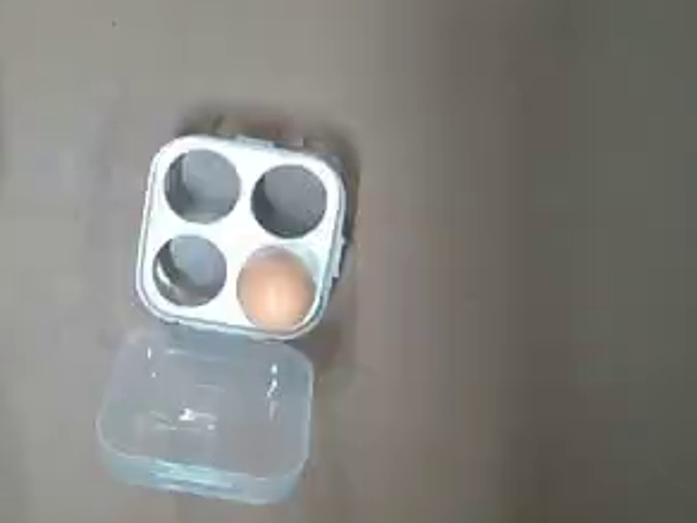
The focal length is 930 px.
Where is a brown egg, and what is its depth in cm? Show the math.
Location: (278, 292)
Edge pixels: (258, 326), (293, 256)
Apparent size = sqrt((293 - 258)**2 + (326 - 256)**2) = 78 px
Physical size ~ 4.2 cm
Distance from the camera = focal length * physical size / apparent size = 930 * 4.2 / 78 = 50.1 cm
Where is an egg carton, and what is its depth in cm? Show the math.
Location: (230, 199)
Edge pixels: (144, 221), (342, 251)
Apparent size = sqrt((342 - 144)**2 + (251 - 221)**2) = 200 px
Physical size ~ 10.8 cm
Distance from the camera = focal length * physical size / apparent size = 930 * 10.8 / 200 = 50.2 cm
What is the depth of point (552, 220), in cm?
51.5
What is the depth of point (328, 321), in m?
0.54
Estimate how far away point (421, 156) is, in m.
0.51
